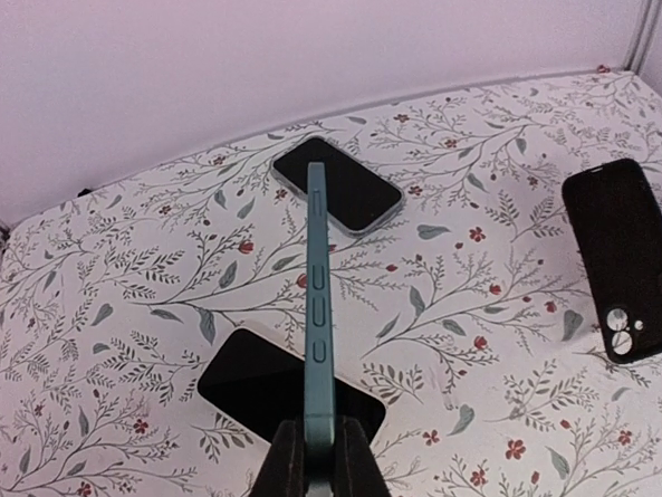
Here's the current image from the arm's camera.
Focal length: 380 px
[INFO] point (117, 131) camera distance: 432 millimeters
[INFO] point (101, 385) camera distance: 306 millimeters
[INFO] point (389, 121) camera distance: 460 millimeters
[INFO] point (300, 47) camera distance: 416 millimeters
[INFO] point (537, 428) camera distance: 247 millimeters
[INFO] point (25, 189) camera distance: 444 millimeters
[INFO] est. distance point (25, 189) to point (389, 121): 542 millimeters
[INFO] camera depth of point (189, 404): 292 millimeters
